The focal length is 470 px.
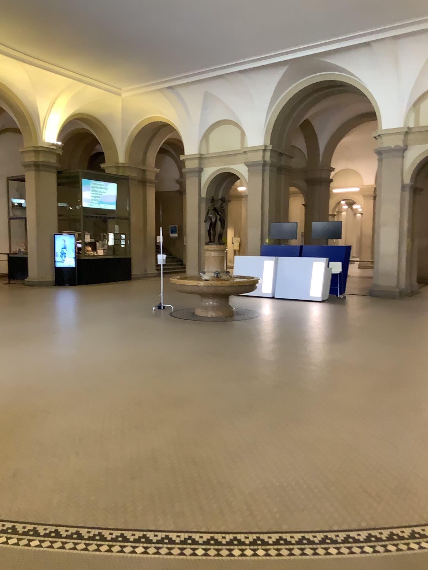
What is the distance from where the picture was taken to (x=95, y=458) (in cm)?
340

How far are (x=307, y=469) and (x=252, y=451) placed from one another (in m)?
0.45

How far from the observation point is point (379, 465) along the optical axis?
132 inches

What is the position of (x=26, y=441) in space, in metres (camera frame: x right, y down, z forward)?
(-1.45, 1.26, 3.68)

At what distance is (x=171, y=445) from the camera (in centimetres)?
363

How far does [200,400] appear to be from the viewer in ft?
15.2

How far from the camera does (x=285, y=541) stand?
2.48m

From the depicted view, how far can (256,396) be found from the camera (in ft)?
15.6

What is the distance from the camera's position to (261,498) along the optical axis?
2.90 m

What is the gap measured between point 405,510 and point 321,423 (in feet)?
4.34

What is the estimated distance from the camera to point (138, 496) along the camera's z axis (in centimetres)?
292

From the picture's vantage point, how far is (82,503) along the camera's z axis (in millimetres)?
2840

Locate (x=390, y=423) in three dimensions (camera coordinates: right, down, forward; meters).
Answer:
(1.53, 1.25, 4.08)

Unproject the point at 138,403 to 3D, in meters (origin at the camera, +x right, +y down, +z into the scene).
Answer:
(-0.72, 1.19, 4.53)

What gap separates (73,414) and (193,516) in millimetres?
1903
